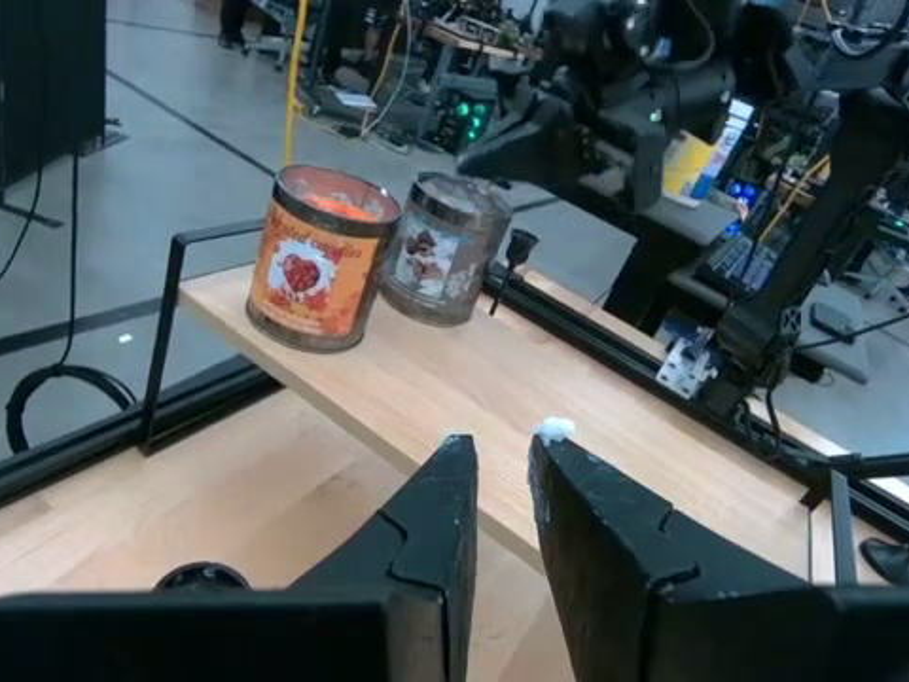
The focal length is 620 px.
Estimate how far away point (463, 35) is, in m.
3.501
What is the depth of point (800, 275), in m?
0.695
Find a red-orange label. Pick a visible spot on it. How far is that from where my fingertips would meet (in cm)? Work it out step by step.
Where the fingertips would meet: pixel (499, 454), depth ≈ 11.0 cm
Red-orange label: pixel (313, 262), depth ≈ 33.9 cm
Ahead = object depth − fingertip depth = 33.9 − 11.0 = 22.9 cm
Right of the fingertips ≈ -8.1 cm
Down from the fingertips ≈ -6.6 cm
Straight-line distance = √(ahead² + right² + down²) = √(22.9² + (-8.1)² + (-6.6)²) = 25.2 cm
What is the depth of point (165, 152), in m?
3.010
